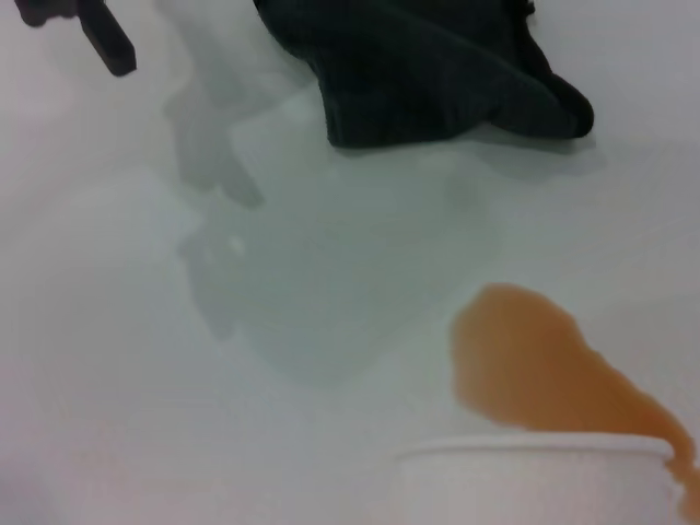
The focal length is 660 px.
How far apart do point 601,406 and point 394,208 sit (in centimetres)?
10.7

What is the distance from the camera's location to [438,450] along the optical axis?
223 mm

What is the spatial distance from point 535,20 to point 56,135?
22.4 cm

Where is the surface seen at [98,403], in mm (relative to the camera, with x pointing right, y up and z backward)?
(-93, -50, -241)

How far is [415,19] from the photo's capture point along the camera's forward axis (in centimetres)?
27.2

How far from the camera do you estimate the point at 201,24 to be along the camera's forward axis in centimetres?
32.6

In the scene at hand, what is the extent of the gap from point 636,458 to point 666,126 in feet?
0.454

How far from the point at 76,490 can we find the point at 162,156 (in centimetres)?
14.0

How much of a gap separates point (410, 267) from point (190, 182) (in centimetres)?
10.2

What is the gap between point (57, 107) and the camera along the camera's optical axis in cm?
30.8

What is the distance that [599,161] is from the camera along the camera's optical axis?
0.886 feet

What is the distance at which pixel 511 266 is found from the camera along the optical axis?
25.1 centimetres

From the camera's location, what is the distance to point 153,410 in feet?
0.780

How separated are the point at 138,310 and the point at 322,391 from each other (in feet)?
0.262

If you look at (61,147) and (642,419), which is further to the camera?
(61,147)

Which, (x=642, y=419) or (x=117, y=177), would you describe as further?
(x=117, y=177)

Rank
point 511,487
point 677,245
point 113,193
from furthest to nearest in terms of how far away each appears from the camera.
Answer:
point 113,193 → point 677,245 → point 511,487

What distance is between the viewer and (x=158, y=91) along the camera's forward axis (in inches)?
12.14

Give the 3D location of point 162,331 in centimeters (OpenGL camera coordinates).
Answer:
(-7.4, -2.5, -25.1)

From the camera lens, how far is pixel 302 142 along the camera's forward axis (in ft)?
0.944

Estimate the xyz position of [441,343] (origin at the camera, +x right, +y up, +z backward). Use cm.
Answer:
(3.0, -2.9, -24.0)

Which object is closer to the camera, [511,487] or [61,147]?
[511,487]

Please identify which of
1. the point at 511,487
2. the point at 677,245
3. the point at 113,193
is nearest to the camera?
the point at 511,487
